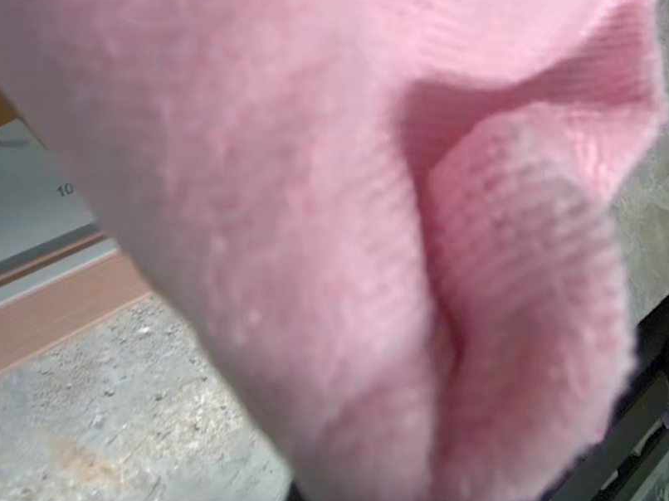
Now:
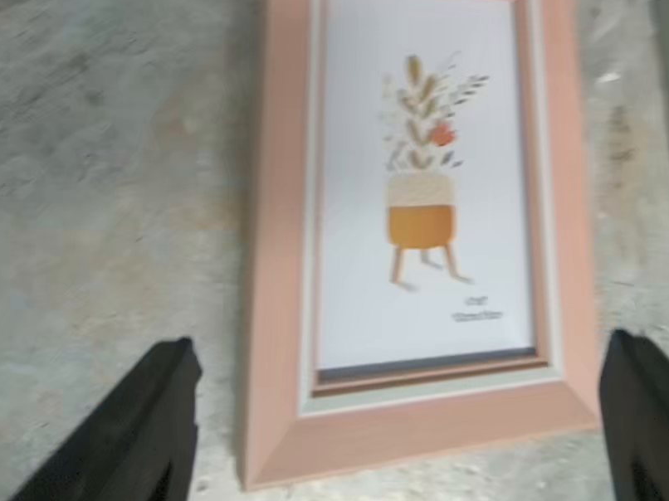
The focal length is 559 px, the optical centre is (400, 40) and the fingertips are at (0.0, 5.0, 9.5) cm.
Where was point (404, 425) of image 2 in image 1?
[8, 330]
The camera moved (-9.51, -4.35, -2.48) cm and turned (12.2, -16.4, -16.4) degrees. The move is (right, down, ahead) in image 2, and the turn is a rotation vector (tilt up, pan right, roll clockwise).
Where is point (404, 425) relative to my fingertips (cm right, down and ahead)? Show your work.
Match in image 1: (8, 330)
Lens distortion: small
Without the rotation = (8, 330) rotated by (-12.2, 16.4, 16.4) degrees = (108, 333)
Shift in x = 108 - 404 = -296 px
Pixels from centre = 108 - 400 = -292 px
Depth = (focal length * move right - pixels from centre * move ahead) / shift = (559 * (-9.51) - (-292) * (-2.48)) / (-296) = (-5316.09 - 724.16) / (-296) = -6040.25 / (-296) = 20.4 cm
Right of the camera ~ 0.2 cm
Down from the camera ~ 13.2 cm
From the fingertips = (right, down, depth) - fingertips = (0.2, 13.2, 20.4) - (0.0, 5.0, 9.5) = (0.2, 8.2, 10.9) cm
Between the fingers? no
